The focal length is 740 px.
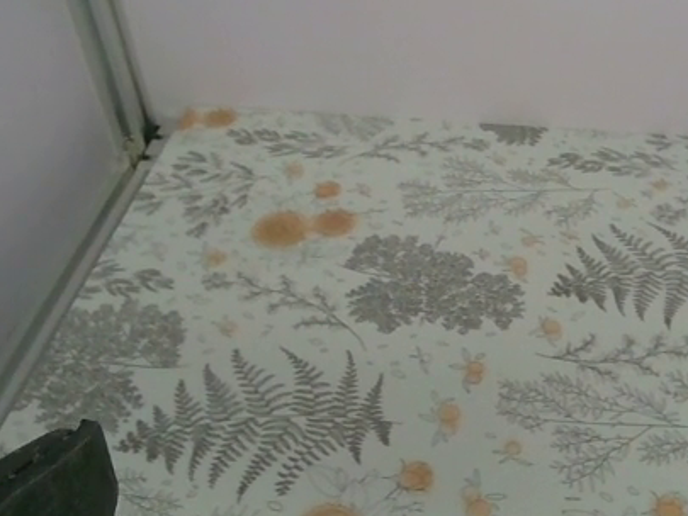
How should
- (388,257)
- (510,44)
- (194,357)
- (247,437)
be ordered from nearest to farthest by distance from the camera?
(247,437), (194,357), (388,257), (510,44)

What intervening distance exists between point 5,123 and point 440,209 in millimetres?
308

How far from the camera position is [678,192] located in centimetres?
55.6

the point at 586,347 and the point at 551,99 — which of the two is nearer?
the point at 586,347

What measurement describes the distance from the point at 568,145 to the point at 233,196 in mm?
281

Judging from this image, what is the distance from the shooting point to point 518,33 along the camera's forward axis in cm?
56.7

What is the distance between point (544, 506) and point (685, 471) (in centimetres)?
8.4

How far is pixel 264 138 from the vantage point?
0.640 metres

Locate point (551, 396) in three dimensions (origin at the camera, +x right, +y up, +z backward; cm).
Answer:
(12.6, -8.4, -44.1)

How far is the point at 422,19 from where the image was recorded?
57.6 centimetres

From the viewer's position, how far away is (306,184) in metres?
0.595

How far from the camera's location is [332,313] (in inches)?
19.69

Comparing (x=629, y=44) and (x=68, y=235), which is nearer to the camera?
(x=629, y=44)

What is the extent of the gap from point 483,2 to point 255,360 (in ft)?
1.044

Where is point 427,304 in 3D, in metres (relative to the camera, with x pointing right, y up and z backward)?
(0.058, -0.031, -0.499)

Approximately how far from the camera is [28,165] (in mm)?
547

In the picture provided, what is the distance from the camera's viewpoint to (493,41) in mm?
576

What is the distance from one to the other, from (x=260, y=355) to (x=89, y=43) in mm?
305

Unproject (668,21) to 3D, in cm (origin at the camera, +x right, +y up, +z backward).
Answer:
(25.2, 18.4, -53.2)

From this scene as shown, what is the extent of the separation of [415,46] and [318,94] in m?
0.102

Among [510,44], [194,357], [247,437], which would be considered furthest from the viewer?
[510,44]

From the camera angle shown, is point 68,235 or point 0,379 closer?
point 0,379

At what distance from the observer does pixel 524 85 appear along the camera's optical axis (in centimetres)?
60.1
